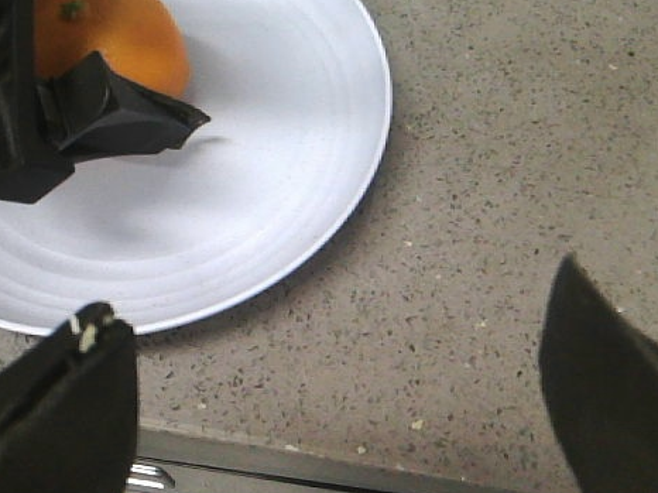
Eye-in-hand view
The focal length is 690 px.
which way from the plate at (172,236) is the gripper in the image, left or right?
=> Right
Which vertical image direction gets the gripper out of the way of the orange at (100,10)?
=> Down
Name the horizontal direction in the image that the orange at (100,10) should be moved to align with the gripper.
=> Right
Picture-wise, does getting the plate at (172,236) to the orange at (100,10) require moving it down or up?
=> Up
